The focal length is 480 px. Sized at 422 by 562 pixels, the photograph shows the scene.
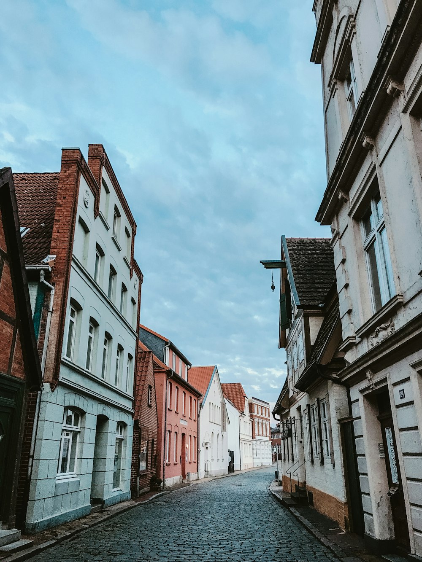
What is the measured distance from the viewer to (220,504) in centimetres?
1659

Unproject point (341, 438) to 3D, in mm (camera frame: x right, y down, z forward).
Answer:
(2926, 3538, 10711)

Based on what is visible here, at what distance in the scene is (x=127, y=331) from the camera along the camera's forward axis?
19656 millimetres

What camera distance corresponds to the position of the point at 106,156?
1678 cm

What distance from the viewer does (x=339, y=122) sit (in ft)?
34.1

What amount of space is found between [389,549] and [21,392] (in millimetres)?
7159

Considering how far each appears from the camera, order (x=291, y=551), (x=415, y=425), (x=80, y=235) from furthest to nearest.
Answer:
(x=80, y=235), (x=291, y=551), (x=415, y=425)

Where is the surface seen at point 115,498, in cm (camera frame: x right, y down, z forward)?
(-325, 744, 1625)

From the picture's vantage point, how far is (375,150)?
25.6 ft

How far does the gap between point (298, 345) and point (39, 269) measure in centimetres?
940

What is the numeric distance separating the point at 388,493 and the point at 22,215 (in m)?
12.2

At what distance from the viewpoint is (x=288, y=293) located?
19.4 metres

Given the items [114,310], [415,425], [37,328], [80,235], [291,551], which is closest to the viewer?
[415,425]

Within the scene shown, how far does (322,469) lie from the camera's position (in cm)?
1284

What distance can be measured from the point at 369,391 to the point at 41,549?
6.57 m

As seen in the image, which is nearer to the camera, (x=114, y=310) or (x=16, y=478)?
(x=16, y=478)

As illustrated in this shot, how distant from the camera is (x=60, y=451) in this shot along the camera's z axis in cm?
1206

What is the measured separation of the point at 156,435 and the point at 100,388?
1184cm

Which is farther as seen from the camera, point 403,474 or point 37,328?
point 37,328

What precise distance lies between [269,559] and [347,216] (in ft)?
20.8

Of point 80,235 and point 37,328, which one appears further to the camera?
point 80,235

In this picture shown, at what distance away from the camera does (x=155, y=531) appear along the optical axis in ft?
35.3

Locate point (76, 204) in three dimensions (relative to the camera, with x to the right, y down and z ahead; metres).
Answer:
(-3.72, -2.11, 13.17)
